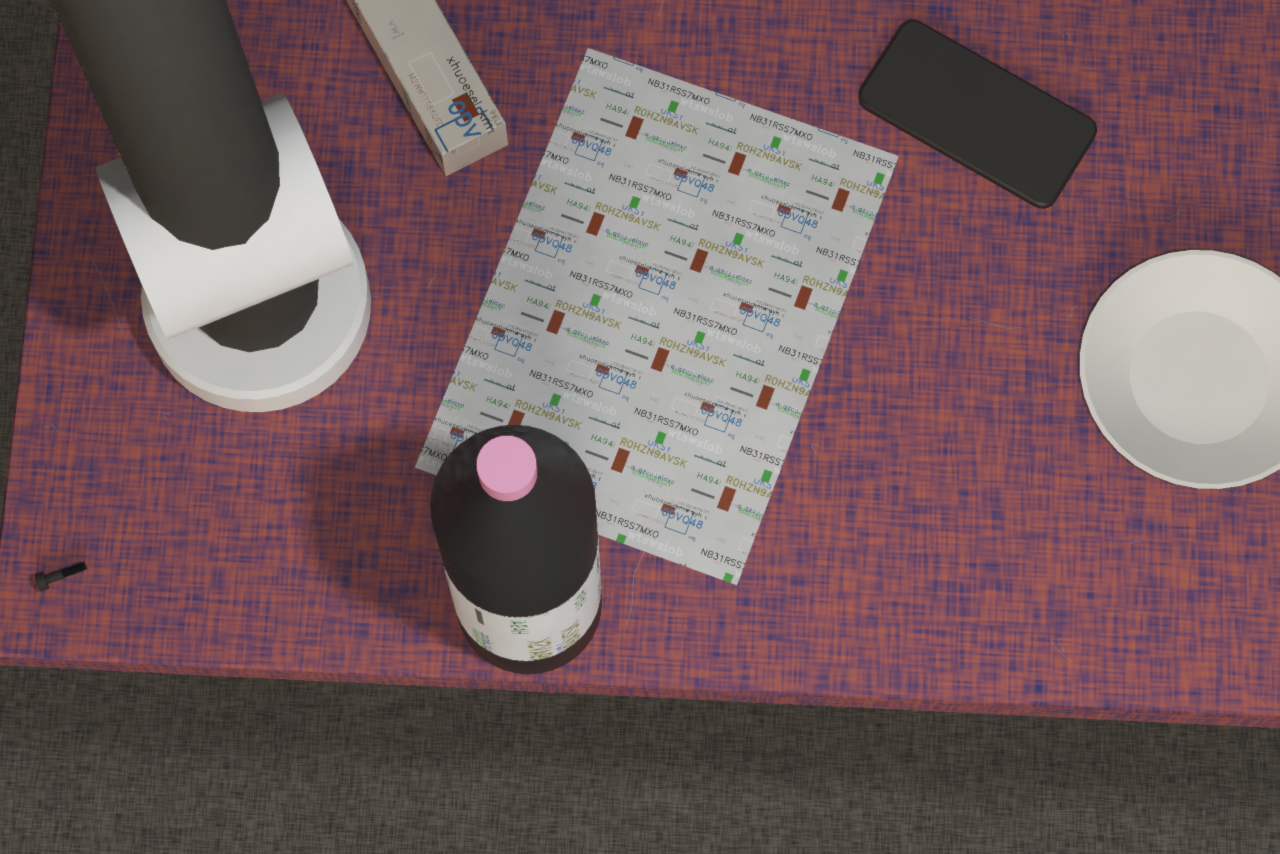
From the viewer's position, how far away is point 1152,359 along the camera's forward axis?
72.63 inches

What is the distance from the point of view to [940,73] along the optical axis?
1894 mm

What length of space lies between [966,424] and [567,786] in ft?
2.630

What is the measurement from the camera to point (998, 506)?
1823 mm

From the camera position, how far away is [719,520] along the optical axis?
1.820m

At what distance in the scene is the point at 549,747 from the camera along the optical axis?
2540mm

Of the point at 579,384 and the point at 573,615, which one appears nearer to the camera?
the point at 573,615

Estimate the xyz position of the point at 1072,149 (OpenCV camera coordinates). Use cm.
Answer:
(27.2, -17.5, 187.9)

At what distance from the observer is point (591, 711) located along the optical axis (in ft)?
8.361

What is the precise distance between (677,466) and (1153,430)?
292 millimetres

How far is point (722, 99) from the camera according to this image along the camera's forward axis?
1898 mm

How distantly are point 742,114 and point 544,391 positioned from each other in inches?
8.72

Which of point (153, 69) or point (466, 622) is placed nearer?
point (153, 69)

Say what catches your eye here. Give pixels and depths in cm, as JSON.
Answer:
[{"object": "plate", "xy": [1189, 368], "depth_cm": 184.3}]

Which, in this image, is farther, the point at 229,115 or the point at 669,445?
the point at 669,445

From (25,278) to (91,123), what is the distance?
2.601ft

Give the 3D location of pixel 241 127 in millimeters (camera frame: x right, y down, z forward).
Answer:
(-210, -158, 1573)

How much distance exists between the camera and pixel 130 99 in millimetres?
1509
